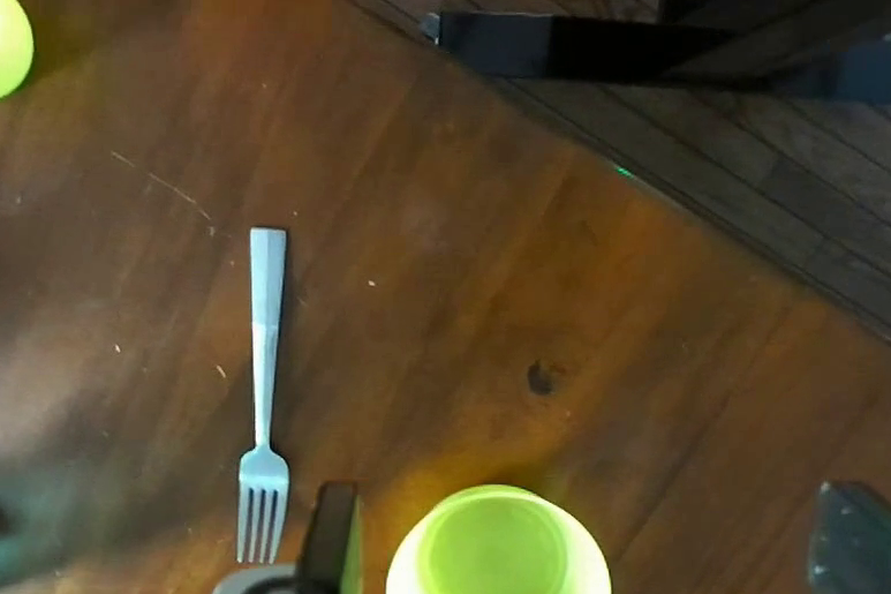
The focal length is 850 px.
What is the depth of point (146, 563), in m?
0.505
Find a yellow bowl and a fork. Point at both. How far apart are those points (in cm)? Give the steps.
Yellow bowl: pixel (498, 592), depth ≈ 50.6 cm
Fork: pixel (263, 465), depth ≈ 48.5 cm
Gap in the image plane ≈ 15.7 cm
Depth gap = 50.6 − 48.5 = 2.1 cm
Total distance = √(gap in the image plane² + depth gap²) = √(15.7² + 2.1²) = 15.8 cm
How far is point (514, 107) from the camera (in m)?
0.435
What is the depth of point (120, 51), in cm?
43.2
